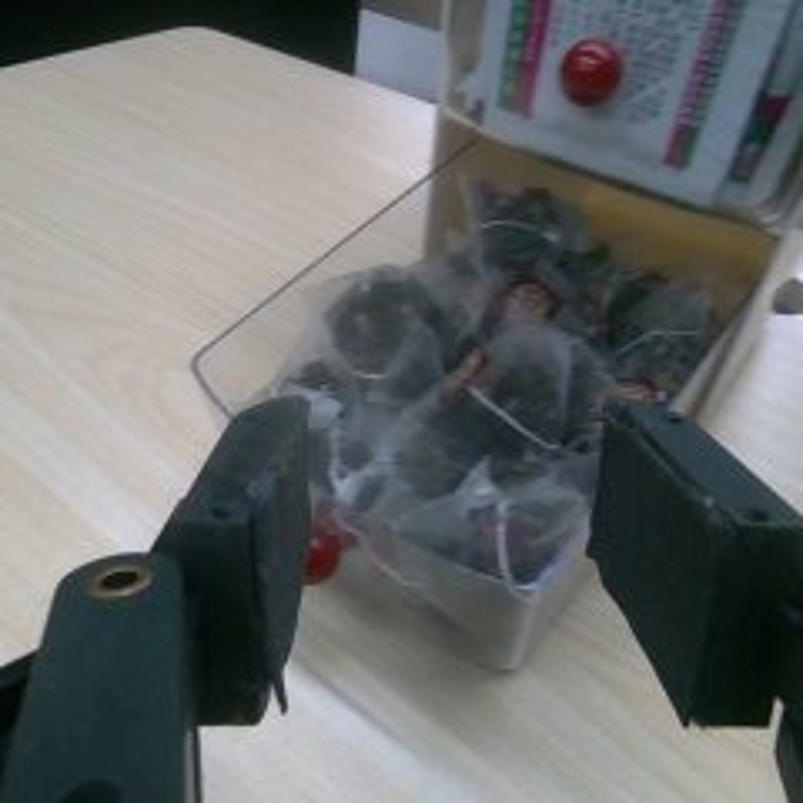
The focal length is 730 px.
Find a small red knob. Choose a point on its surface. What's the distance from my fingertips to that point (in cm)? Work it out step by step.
Where the fingertips would meet: at (444, 443), depth ≈ 11.2 cm
Small red knob: at (593, 65), depth ≈ 19.5 cm
Ahead = object depth - fingertip depth = 19.5 - 11.2 = 8.3 cm
Right of the fingertips ≈ 4.7 cm
Down from the fingertips ≈ -9.7 cm
Straight-line distance = √(ahead² + right² + down²) = √(8.3² + 4.7² + (-9.7)²) = 13.6 cm
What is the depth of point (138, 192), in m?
0.41
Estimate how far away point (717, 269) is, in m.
0.25
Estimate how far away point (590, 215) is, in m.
0.26
